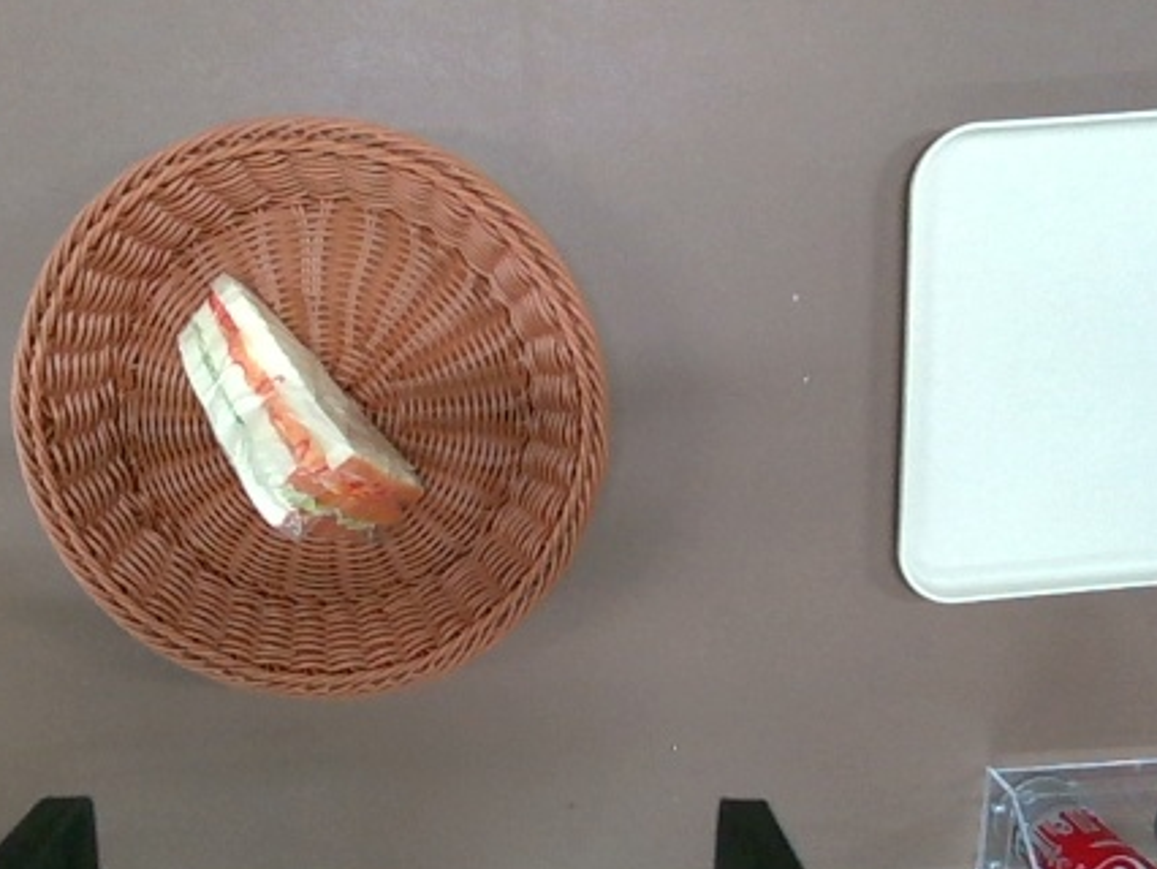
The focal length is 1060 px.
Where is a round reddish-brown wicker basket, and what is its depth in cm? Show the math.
Position in the image: (514, 547)
Edges: (12, 407), (607, 407)
Size in pixels = 607 - 12 = 595 px
True size ≈ 29.2 cm
Distance = focal length · true size / size in pixels = 1060 · 29.2 / 595 = 52.0 cm
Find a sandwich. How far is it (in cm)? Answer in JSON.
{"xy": [291, 414], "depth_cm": 46.8}
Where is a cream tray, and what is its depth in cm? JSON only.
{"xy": [1136, 357], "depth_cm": 57.9}
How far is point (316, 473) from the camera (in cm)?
45.2
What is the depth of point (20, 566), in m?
0.592
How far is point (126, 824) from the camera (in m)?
0.639
